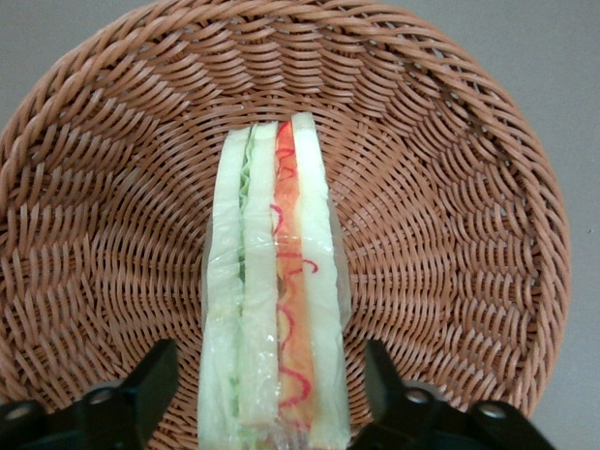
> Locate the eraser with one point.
I can't tell, because I don't see any eraser.
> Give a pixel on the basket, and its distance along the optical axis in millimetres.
(105,234), 219 millimeters
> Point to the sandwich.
(275,285)
